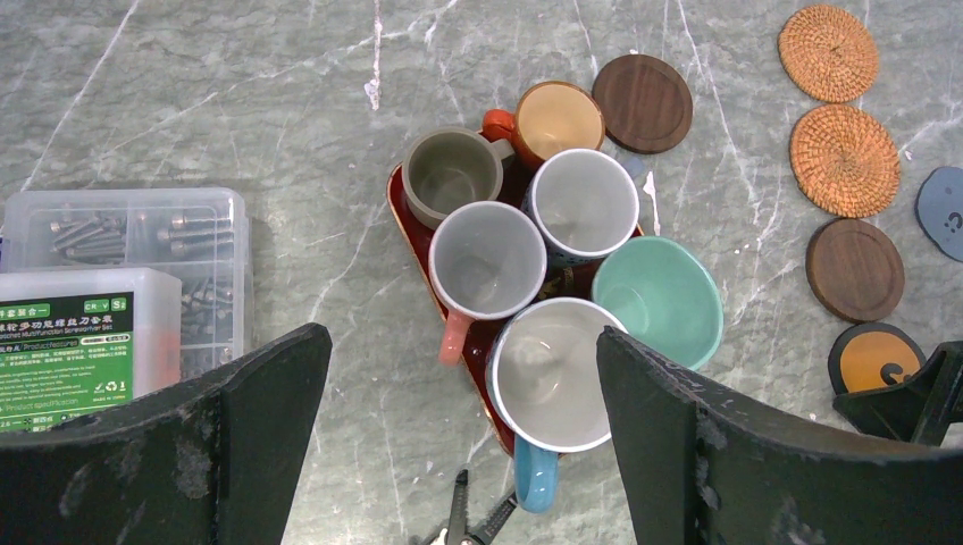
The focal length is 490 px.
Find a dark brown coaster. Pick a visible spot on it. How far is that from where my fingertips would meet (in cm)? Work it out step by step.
Where the fingertips would meet: pixel (460, 333), depth ≈ 14.9 cm
Dark brown coaster: pixel (639, 91), depth ≈ 41.5 cm
Ahead = object depth − fingertip depth = 41.5 − 14.9 = 26.6 cm
Right of the fingertips ≈ 14.2 cm
Down from the fingertips ≈ -17.4 cm
Total distance = √(ahead² + right² + down²) = √(26.6² + 14.2² + (-17.4)²) = 34.8 cm
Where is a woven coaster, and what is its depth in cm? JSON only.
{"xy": [844, 158], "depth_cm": 43.4}
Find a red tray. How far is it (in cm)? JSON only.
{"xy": [567, 283], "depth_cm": 37.6}
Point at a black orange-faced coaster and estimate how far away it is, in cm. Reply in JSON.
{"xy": [877, 357], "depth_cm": 40.7}
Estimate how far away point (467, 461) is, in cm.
35.0
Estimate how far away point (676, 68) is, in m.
0.43
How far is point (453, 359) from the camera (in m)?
0.29
